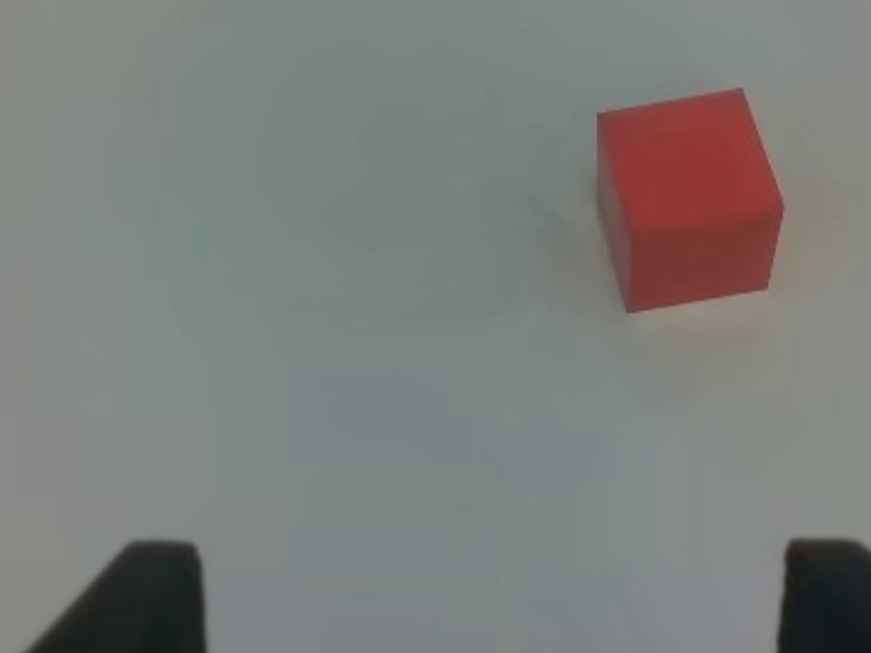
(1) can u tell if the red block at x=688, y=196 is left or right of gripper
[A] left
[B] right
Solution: B
